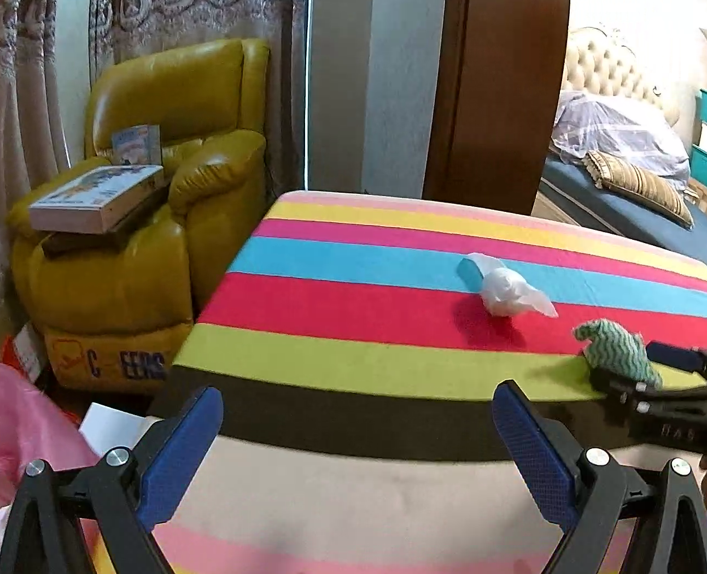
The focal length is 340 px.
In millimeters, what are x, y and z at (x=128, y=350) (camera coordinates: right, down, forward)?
(-619, 170, 764)

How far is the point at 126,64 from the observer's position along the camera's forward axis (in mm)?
975

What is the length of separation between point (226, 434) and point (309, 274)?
0.160 metres

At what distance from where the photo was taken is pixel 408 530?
13.5 cm

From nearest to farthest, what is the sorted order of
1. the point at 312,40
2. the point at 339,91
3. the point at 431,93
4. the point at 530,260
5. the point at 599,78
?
the point at 530,260 → the point at 431,93 → the point at 312,40 → the point at 339,91 → the point at 599,78

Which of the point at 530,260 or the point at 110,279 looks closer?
the point at 530,260

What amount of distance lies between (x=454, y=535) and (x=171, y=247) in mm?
817

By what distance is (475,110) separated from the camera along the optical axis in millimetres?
555

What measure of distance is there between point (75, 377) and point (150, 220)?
0.565 metres

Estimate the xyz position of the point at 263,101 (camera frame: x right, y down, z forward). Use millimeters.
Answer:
(-371, -762, 1197)

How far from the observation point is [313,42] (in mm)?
1079

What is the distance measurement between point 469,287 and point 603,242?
28.1cm

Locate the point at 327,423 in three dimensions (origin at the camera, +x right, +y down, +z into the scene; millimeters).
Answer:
(-15, 79, 185)

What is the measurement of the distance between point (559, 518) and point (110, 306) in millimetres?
945

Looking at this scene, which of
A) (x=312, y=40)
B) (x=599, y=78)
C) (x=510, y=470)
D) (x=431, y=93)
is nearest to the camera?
(x=510, y=470)

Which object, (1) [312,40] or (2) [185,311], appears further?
(1) [312,40]

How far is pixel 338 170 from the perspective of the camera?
4.755 feet

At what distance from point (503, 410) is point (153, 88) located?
1.468 metres

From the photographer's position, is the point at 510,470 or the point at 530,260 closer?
the point at 510,470

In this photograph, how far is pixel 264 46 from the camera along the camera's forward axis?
1.132 meters

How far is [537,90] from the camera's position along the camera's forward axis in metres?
0.536

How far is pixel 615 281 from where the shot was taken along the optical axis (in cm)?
31.1

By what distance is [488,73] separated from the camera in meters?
0.508
